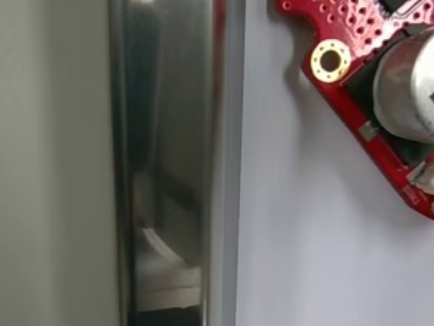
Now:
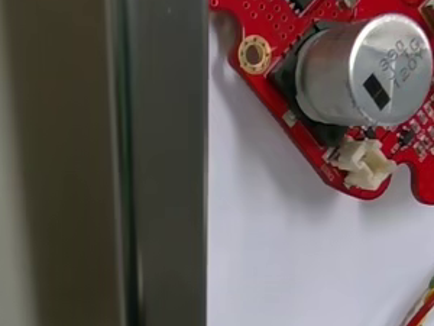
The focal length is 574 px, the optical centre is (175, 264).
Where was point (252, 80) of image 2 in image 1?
moved
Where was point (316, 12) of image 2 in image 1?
moved
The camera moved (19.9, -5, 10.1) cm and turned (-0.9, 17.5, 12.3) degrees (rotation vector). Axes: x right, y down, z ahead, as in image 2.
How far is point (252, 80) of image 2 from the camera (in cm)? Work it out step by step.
Same point in image 1: it moved, so can't triangulate
Depth by eye ≈ 10.3 cm
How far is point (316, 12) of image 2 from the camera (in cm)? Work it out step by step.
Same point in image 1: it moved, so can't triangulate
Depth by eye ≈ 10.4 cm
